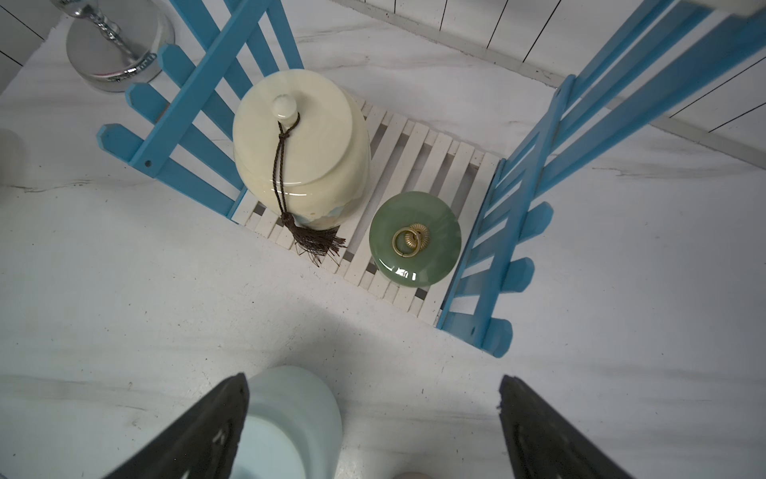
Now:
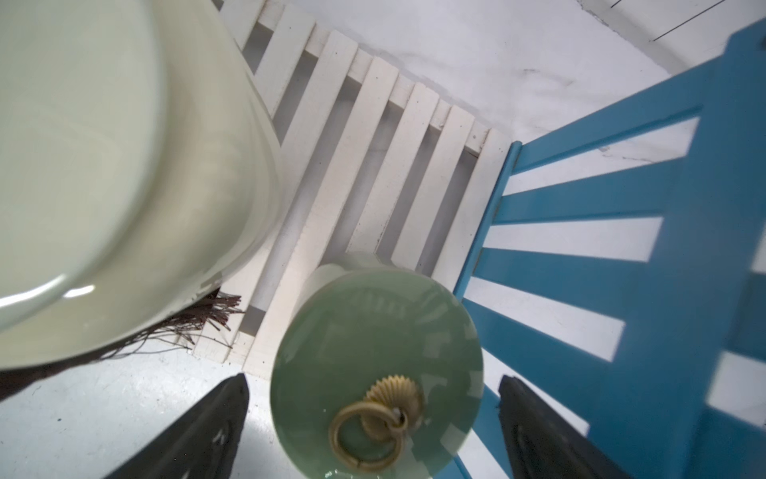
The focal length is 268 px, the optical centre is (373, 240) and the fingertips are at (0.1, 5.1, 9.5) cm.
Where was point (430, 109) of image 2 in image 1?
[447, 145]
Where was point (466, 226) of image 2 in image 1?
[472, 206]
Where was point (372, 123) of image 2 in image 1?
[414, 155]
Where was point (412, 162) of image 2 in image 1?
[437, 173]
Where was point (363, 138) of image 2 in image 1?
[410, 161]
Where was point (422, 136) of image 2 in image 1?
[442, 159]
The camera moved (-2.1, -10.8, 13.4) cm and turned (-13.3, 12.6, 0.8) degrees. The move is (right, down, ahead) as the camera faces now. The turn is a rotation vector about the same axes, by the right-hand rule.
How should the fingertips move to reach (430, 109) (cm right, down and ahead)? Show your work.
In image 1: (447, 145)
Lens distortion: small
Without the rotation = (447, 145) rotated by (13.3, -12.6, -0.8) degrees = (389, 72)
Disparity in x = 389 − 430 = -41 px
Pixels from centre = 389 − 373 = 16 px
Depth = (focal length × move right − pixels from centre × move ahead) ÷ disparity = (268 × (-2.1) − 16 × 13.4) ÷ (-41) = (-562.8 − 214.4) ÷ (-41) = -777.2 ÷ (-41) = 19.0 cm
Right of the camera ≈ 4.0 cm
Down from the camera ≈ -8.7 cm
From the fingertips = (right, down, depth) − fingertips = (4.0, -8.7, 19.0) − (0.1, 5.1, 9.5) = (3.9, -13.8, 9.5) cm
Between the fingers? no
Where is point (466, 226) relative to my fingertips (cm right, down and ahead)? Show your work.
In image 1: (472, 206)
Lens distortion: small
Without the rotation = (472, 206) rotated by (13.3, -12.6, -0.8) degrees = (412, 142)
Disparity in y = 142 − 226 = -84 px
Pixels from centre = 142 − 240 = -98 px
Depth = (focal length × move down − pixels from centre × move ahead) ÷ disparity = (268 × (-10.8) − (-98) × 13.4) ÷ (-84) = (-2894.4 − (-1313.2)) ÷ (-84) = -1581.2 ÷ (-84) = 18.8 cm
Right of the camera = (x − centre x) × depth ÷ focal length = (466 − 373) × 18.8 ÷ 268 = 6.5 cm
Down from the camera = (y − centre y) × depth ÷ focal length = (226 − 240) × 18.8 ÷ 268 = -1.0 cm
From the fingertips = (right, down, depth) − fingertips = (6.5, -1.0, 18.8) − (0.1, 5.1, 9.5) = (6.4, -6.1, 9.3) cm
Between the fingers? no
